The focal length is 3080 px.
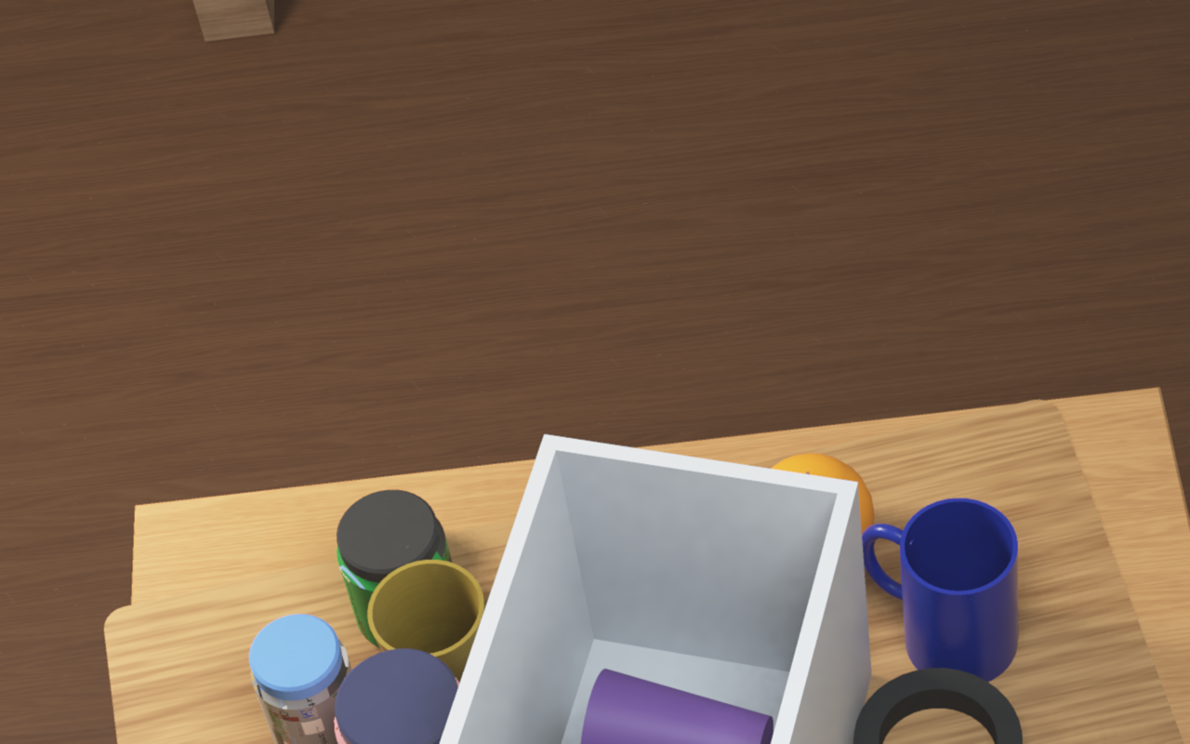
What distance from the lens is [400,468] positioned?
126.91 inches

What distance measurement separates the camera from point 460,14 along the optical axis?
362.3 cm

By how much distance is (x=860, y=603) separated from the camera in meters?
1.956

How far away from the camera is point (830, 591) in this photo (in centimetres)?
183.6

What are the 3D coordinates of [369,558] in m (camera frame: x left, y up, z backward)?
(0.149, -0.123, -2.029)

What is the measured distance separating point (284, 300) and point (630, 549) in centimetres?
145.6

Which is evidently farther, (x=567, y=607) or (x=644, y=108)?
(x=644, y=108)

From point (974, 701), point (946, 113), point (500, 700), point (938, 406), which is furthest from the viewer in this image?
point (946, 113)

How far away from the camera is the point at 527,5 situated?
3620 mm

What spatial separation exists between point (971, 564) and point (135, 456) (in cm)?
143.2

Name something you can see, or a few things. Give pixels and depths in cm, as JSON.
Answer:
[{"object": "jar", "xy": [298, 678], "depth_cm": 198.2}]

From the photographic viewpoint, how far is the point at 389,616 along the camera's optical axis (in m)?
2.019

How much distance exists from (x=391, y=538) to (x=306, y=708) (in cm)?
12.7

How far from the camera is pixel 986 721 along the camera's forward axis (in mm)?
2004

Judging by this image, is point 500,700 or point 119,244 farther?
point 119,244

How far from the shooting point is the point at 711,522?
1935mm

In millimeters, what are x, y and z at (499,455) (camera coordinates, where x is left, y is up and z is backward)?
(100, -87, -3220)

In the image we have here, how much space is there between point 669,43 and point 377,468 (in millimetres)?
662
